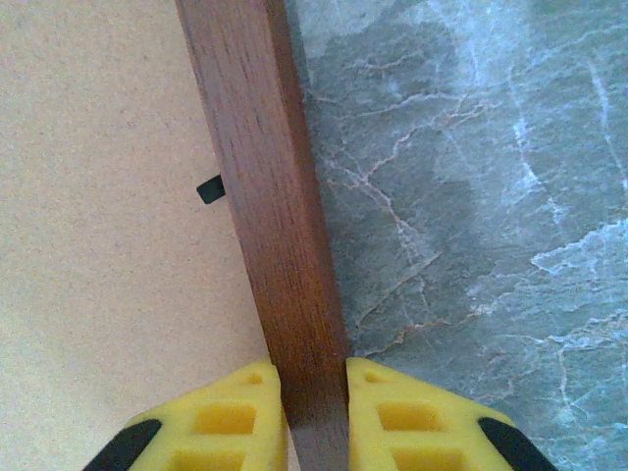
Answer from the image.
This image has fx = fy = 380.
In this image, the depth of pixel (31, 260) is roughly 10.2 centimetres.
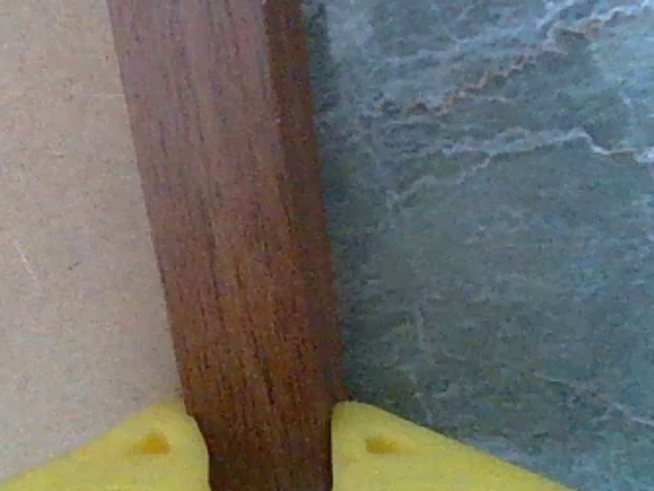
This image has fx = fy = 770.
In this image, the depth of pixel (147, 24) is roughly 7.1 centimetres.
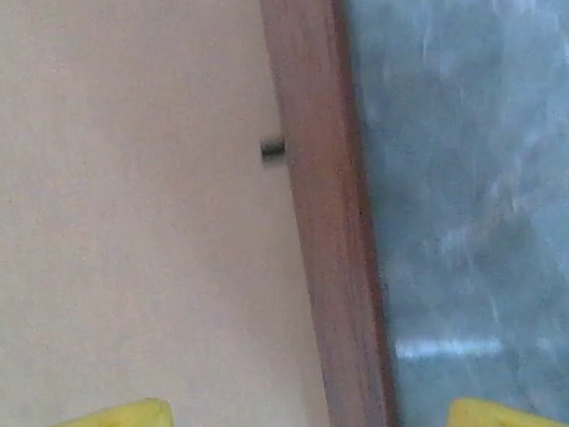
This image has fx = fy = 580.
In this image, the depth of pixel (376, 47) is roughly 13.1 centimetres.
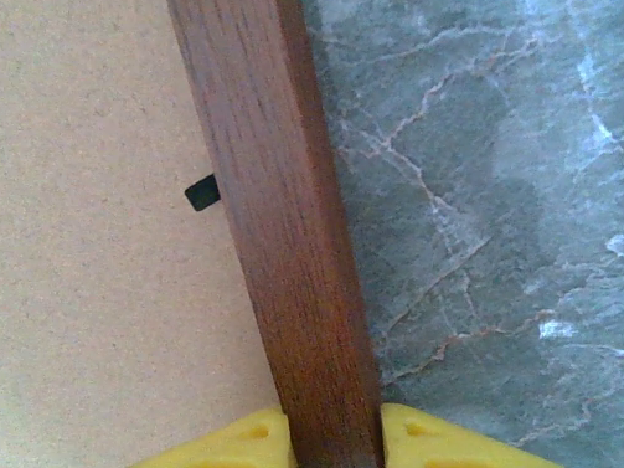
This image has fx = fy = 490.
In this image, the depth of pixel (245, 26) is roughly 6.7 centimetres.
